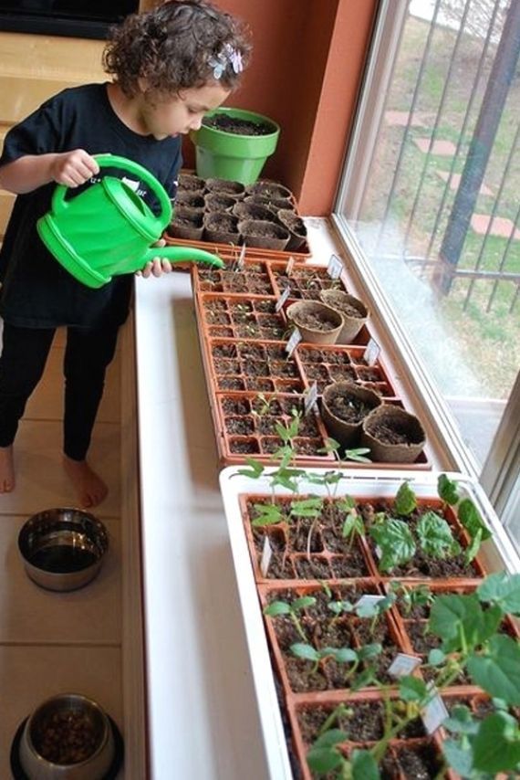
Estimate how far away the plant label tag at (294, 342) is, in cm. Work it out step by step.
Edge pixels: (297, 327), (287, 358)
Actual size ≈ 5.6 cm
Size in the image = sqrt((297 - 287)^2 + (358 - 327)^2) = 33 px
Focal length ≈ 790 px
Distance from the camera = focal length * actual size / size in the image = 790 * 5.6 / 33 = 134.1 cm
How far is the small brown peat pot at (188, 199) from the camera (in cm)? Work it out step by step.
Edge pixels: (175, 198), (204, 200)
Actual size ≈ 6.7 cm
Size in the image = sqrt((204 - 175)^2 + (200 - 198)^2) = 29 px
Distance from the camera = focal length * actual size / size in the image = 790 * 6.7 / 29 = 182.5 cm
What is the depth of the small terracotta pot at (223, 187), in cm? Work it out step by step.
Edge pixels: (206, 184), (244, 192)
Actual size ≈ 9.3 cm
Size in the image = sqrt((244 - 206)^2 + (192 - 184)^2) = 39 px
Distance from the camera = focal length * actual size / size in the image = 790 * 9.3 / 39 = 188.4 cm
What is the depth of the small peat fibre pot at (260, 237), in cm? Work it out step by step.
Edge pixels: (238, 231), (290, 237)
Actual size ≈ 11.3 cm
Size in the image = sqrt((290 - 238)^2 + (237 - 231)^2) = 52 px
Distance from the camera = focal length * actual size / size in the image = 790 * 11.3 / 52 = 171.7 cm
